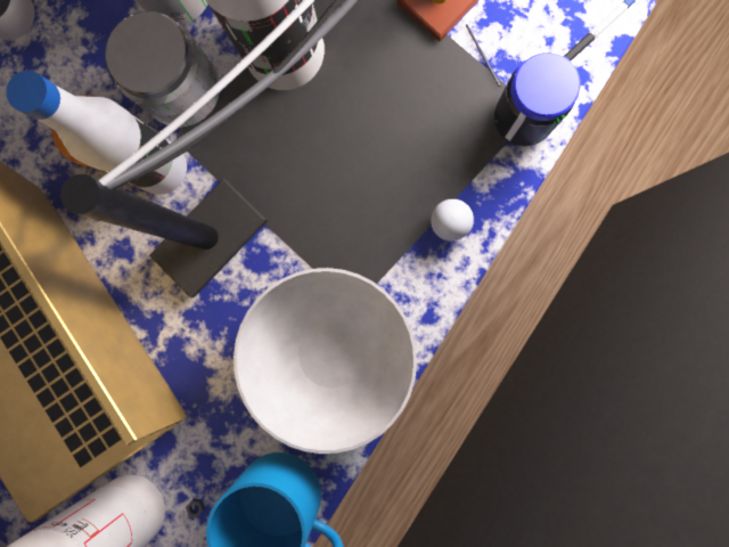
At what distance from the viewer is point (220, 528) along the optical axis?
53.4 cm

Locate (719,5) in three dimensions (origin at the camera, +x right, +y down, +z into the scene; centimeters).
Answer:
(77.1, -58.3, 125.4)

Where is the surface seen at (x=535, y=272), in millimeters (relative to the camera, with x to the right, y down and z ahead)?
(372, -1, 1246)

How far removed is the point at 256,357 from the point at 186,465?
0.495ft

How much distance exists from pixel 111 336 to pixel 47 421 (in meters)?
0.168

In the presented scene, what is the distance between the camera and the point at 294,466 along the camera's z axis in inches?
22.63

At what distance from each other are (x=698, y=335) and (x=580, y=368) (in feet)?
0.878

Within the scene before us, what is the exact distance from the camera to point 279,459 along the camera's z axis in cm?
58.0

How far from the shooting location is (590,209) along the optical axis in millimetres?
1247

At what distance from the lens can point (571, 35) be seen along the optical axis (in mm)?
614

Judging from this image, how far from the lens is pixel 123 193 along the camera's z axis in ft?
1.316

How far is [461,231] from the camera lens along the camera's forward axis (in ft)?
1.881

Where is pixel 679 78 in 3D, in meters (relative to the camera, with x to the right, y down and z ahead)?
(0.683, -0.424, 1.250)

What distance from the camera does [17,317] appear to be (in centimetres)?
61.9

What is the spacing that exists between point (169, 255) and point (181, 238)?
0.100m

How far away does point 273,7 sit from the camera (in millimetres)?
465

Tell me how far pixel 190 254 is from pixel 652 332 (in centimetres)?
55.0
